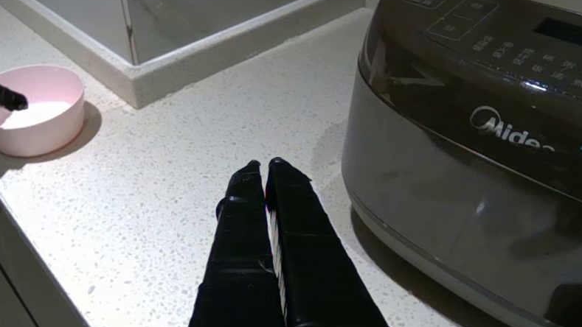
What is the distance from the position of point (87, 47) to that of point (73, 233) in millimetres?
263

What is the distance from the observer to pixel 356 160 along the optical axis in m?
0.331

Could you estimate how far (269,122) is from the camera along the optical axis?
0.511 m

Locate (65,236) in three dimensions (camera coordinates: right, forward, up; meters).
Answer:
(-0.190, 0.377, -0.061)

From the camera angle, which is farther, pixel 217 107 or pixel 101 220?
pixel 217 107

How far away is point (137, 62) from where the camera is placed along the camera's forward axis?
51.1 cm

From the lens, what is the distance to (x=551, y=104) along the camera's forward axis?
223mm

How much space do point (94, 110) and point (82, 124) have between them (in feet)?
0.136

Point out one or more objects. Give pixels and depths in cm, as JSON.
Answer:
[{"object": "rice cooker", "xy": [495, 174], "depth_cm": 24.8}]

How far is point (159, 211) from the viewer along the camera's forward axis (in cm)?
40.4

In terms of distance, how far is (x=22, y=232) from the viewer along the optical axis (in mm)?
388

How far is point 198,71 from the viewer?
1.856ft

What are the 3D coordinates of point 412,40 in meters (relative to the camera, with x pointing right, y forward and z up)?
(0.064, 0.268, 0.065)

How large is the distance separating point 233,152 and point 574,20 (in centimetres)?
29.5

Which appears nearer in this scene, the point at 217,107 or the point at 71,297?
the point at 71,297

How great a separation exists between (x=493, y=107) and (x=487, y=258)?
8.9cm

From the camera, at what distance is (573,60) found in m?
0.239

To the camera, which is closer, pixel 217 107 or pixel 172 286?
pixel 172 286
